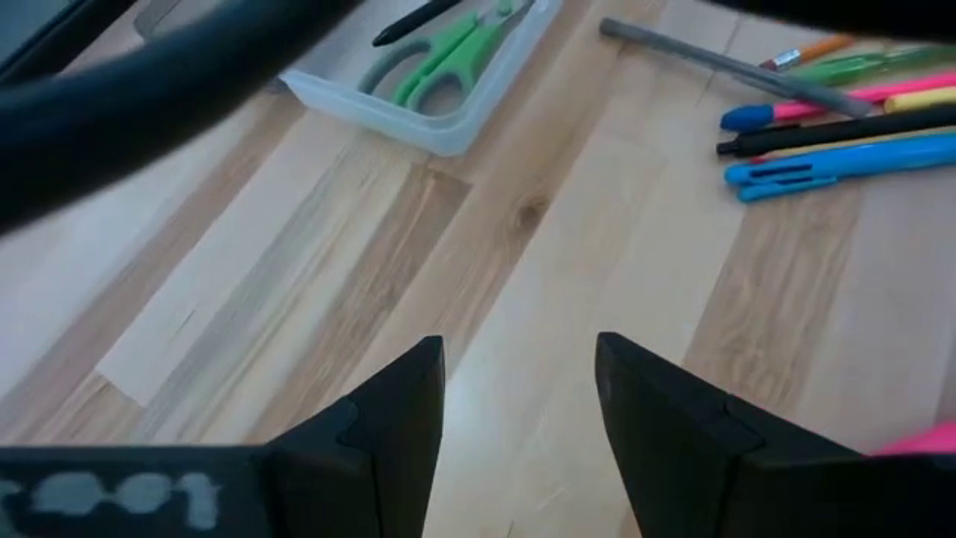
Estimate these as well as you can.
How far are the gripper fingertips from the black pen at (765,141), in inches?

approx 8.0 inches

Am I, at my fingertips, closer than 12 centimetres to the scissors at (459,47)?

no

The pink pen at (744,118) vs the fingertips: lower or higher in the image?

In the image, the pink pen at (744,118) appears higher than the fingertips.

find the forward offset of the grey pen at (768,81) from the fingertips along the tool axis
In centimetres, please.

I'd say 17.5 centimetres.

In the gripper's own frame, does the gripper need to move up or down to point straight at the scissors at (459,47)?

For pointing at the scissors at (459,47), the required vertical shift in the gripper's own frame is up.

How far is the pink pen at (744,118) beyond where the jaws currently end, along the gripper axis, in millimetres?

Close to 164 millimetres.

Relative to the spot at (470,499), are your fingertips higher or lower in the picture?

The fingertips are higher in the picture.

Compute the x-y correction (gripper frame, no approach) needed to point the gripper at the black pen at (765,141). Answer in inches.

It's 5.2 inches to the right and 1.4 inches up in the gripper's frame.

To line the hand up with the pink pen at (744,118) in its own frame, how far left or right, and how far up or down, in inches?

The sideways and vertical offset from the gripper's axis to the pink pen at (744,118) is 4.9 inches to the right and 1.8 inches up.

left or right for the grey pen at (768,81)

Pretty sure it's right.

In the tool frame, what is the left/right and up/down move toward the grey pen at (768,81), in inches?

The alignment correction needed for the grey pen at (768,81) in the tool frame is 5.5 inches to the right and 2.5 inches up.

